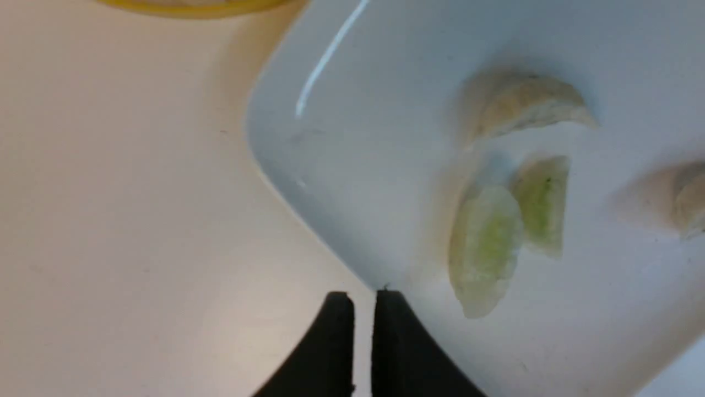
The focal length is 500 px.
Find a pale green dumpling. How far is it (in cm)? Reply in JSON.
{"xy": [488, 227], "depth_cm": 23.5}
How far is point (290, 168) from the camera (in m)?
0.239
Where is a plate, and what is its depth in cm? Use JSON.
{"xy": [385, 68], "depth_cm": 23.2}
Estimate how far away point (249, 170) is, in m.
0.242
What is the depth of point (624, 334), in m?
0.259
